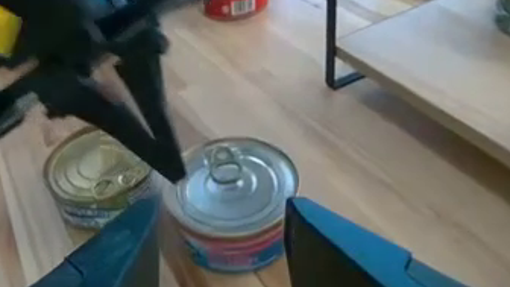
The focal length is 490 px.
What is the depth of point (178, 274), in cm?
31.3
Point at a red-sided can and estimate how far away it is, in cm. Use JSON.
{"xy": [236, 0], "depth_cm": 55.9}
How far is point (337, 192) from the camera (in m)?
0.347
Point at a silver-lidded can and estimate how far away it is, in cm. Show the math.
Position in the image: (236, 190)
Endpoints: (214, 270), (242, 137)
Span in the image = sqrt((242 - 214)^2 + (270 - 137)^2) = 136 px
Physical span ≈ 8.6 cm
Distance from the camera = focal length * physical span / span in the image = 490 * 8.6 / 136 = 31.0 cm
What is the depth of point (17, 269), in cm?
33.6
